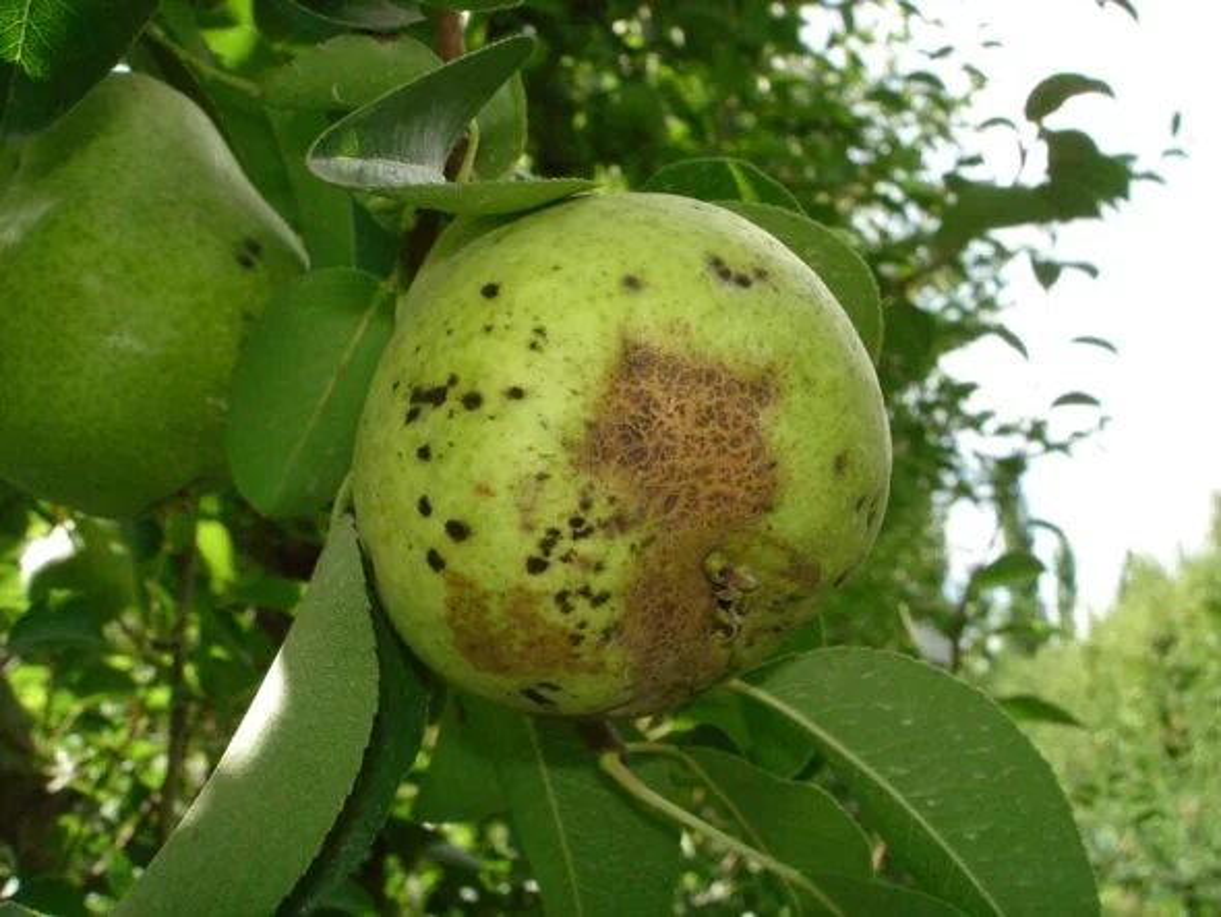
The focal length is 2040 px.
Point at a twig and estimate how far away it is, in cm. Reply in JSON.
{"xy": [179, 686], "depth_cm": 42.7}
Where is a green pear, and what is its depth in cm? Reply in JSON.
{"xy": [617, 456], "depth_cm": 24.4}
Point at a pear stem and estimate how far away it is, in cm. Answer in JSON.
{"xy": [203, 65], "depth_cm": 31.7}
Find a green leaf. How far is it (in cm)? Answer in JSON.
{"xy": [385, 73], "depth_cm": 28.9}
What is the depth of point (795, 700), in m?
0.31
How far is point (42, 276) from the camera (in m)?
0.30
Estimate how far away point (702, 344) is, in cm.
24.8
